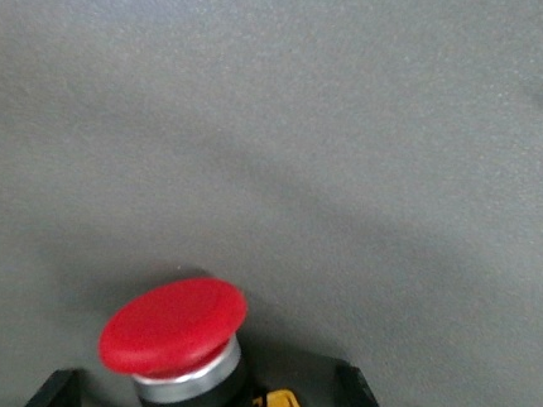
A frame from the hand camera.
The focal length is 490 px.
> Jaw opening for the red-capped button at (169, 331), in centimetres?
3.8cm.
